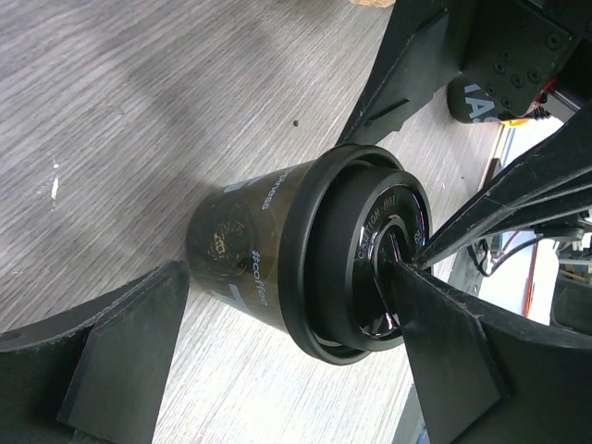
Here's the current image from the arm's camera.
Input: How far would my fingertips travel in a straight line to get to the cup near (294, 244), in centimetres? Format: JSON
Output: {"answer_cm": 3.4}
